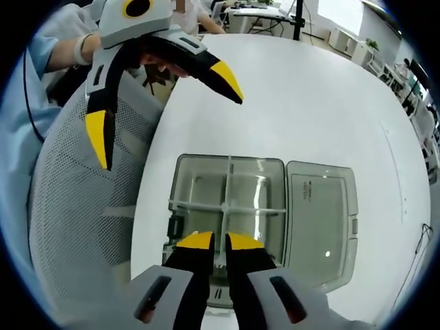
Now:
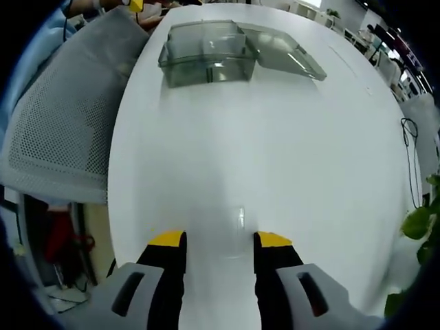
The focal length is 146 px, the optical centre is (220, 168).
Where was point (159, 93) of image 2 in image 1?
hidden
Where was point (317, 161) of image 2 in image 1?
out of view
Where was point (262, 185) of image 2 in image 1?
out of view
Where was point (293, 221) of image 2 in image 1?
out of view
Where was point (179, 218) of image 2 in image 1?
out of view
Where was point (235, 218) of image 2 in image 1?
out of view
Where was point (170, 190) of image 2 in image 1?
out of view
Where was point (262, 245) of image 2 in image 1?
on the gripper
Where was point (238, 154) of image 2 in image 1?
out of view
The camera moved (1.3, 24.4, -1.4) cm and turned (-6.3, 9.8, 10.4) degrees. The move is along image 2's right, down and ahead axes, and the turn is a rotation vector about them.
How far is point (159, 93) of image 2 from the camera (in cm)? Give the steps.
Match in image 1: hidden, so can't triangulate
Estimated depth ≈ 16.6 cm
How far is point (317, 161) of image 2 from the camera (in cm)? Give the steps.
Match in image 1: out of view, so can't triangulate
Estimated depth ≈ 14.1 cm
